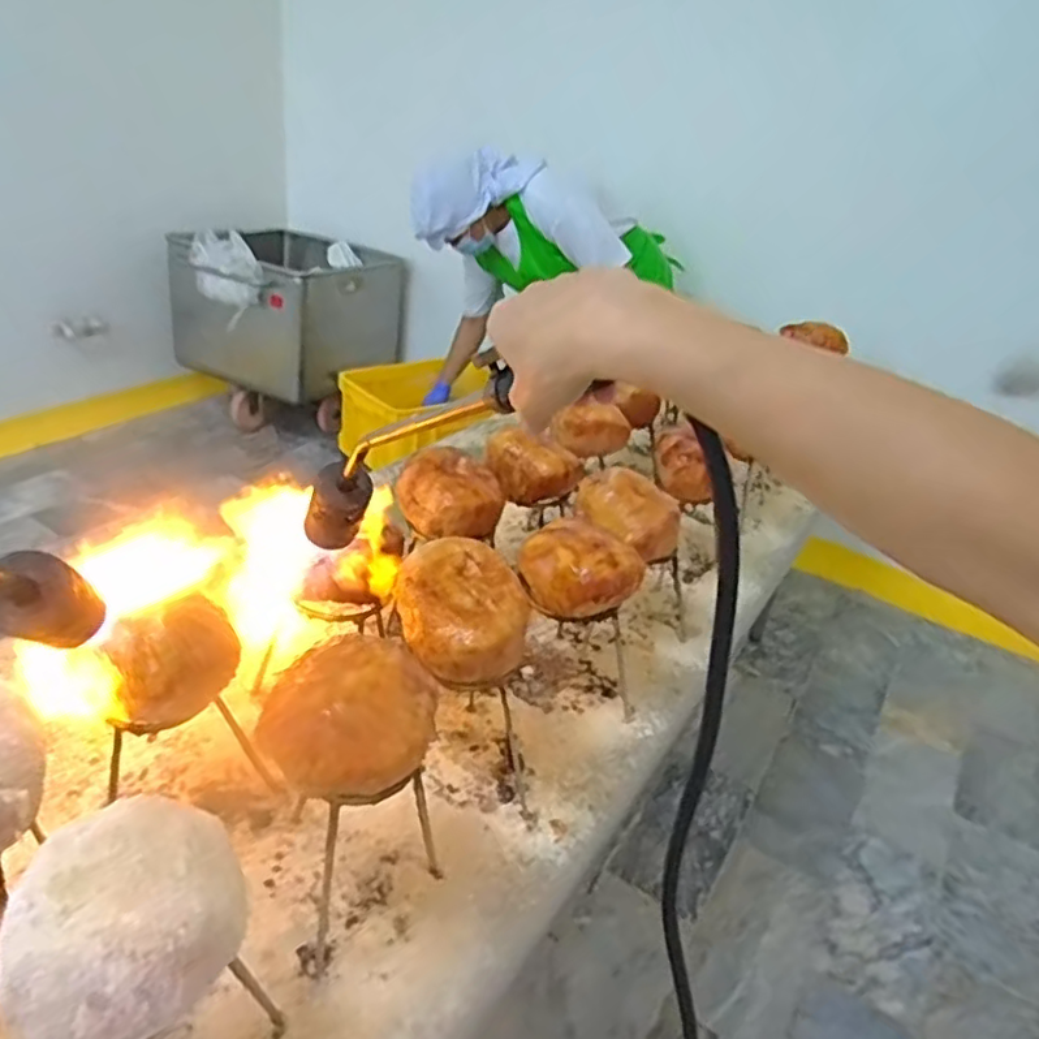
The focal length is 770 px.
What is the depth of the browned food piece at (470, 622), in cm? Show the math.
Opposite edges: (459, 537), (459, 689)
True size ≈ 14.5 cm
Apparent size = 689 − 537 = 152 px
Distance from the camera = focal length × true size ÷ apparent size = 770 × 14.5 ÷ 152 = 73.5 cm
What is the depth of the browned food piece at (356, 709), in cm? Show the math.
Opposite edges: (253, 730), (435, 729)
True size ≈ 13.5 cm
Apparent size = √((435 − 253)² + (730 − 729)²) = 182 px
Distance from the camera = focal length × true size ÷ apparent size = 770 × 13.5 ÷ 182 = 57.1 cm
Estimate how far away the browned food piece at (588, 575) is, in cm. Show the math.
Opposite edges: (516, 569), (646, 569)
True size ≈ 14.4 cm
Apparent size = 646 − 516 = 130 px
Distance from the camera = focal length × true size ÷ apparent size = 770 × 14.4 ÷ 130 = 85.3 cm
